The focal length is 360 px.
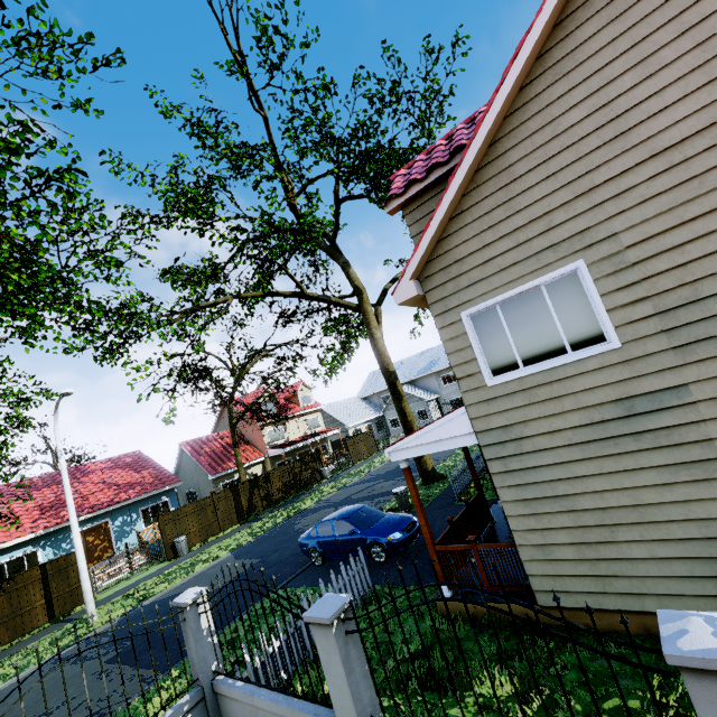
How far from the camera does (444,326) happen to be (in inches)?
263

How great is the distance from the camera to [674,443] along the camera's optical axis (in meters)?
4.88

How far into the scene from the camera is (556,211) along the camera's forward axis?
552 centimetres

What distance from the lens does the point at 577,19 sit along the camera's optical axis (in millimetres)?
5188

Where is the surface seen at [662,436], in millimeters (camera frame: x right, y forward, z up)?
(4202, 4953, -1076)

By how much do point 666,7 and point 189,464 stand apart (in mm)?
33861

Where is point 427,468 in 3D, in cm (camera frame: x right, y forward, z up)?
(347, 1805, -556)

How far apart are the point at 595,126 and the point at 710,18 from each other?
146cm

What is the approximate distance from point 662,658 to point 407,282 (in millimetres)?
6569

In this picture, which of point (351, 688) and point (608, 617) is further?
point (608, 617)

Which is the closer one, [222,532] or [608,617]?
[608,617]

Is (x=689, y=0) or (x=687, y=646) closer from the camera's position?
(x=687, y=646)

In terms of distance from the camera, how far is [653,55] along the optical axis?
4.75 m

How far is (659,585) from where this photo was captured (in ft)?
16.7

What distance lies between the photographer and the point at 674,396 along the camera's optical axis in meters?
4.85

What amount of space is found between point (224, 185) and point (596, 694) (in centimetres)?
2437

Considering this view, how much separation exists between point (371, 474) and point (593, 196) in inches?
955

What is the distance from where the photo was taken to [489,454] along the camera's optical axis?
20.8 ft

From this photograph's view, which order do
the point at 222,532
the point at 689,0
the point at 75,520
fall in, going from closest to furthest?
the point at 689,0 < the point at 75,520 < the point at 222,532

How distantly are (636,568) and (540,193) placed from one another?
5782 mm

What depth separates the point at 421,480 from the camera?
18234 mm

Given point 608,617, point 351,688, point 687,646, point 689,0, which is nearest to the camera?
point 687,646

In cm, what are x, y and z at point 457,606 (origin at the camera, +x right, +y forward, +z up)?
(191, 691, -478)
